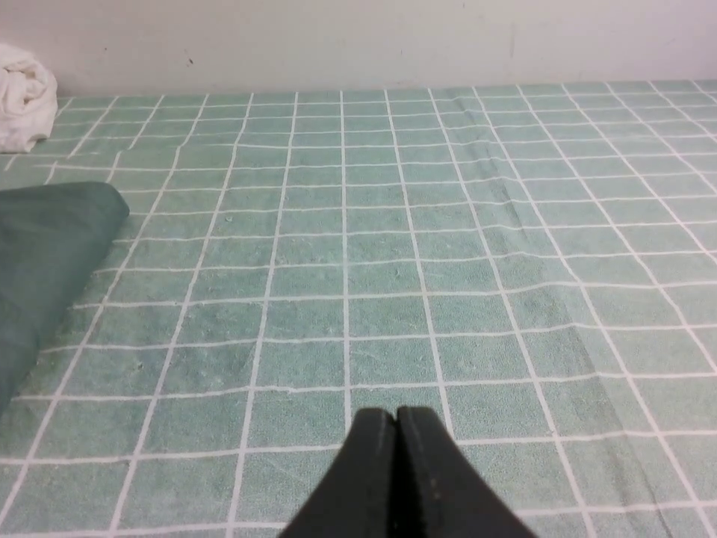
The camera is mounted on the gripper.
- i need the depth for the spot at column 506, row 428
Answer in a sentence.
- The camera sees the spot at column 506, row 428 at a depth of 32.3 centimeters.
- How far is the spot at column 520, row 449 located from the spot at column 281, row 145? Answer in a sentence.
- As the crow flies, the spot at column 520, row 449 to the spot at column 281, row 145 is 39.8 centimeters.
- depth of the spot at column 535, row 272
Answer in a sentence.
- The spot at column 535, row 272 appears at a camera distance of 43.9 centimeters.
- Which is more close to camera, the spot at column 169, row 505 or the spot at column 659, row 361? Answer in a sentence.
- Of the spot at column 169, row 505 and the spot at column 659, row 361, the camera is closer to the spot at column 169, row 505.
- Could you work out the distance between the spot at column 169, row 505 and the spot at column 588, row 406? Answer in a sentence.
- A straight line from the spot at column 169, row 505 to the spot at column 588, row 406 would be 20.3 centimeters long.
